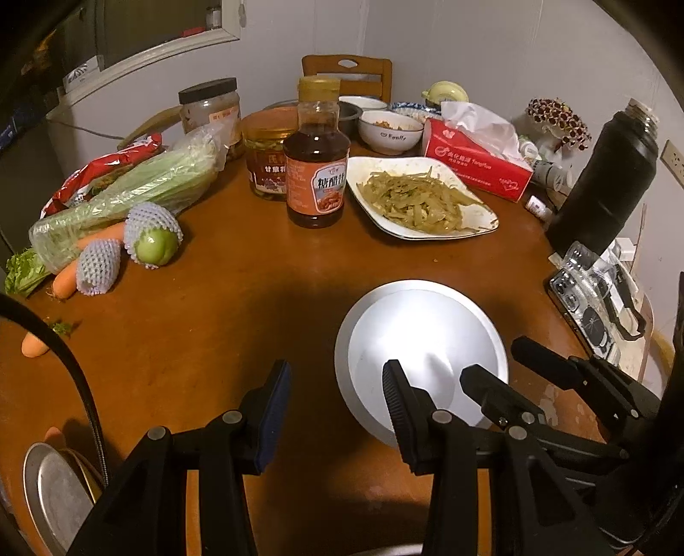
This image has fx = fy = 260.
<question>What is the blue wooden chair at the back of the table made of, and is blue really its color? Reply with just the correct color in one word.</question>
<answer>Brown</answer>
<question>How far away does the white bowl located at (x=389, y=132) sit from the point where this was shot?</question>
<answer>13.1 in</answer>
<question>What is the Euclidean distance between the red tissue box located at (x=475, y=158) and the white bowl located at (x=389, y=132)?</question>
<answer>5.3 in</answer>
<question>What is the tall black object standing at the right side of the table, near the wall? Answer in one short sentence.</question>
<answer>It is a tall black bottle that looks like a thermos.</answer>
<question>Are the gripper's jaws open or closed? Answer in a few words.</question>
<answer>The jaws are open.</answer>
